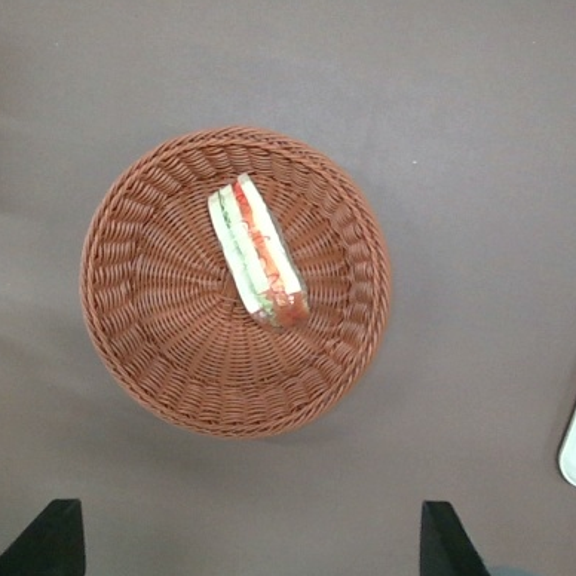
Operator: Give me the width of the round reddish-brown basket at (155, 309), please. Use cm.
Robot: 29.0cm.
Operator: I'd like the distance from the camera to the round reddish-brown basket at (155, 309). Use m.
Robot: 0.589m.
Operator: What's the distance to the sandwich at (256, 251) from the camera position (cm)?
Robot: 48.8cm.
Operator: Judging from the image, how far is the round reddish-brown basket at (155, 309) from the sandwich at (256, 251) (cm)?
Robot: 15.7cm.
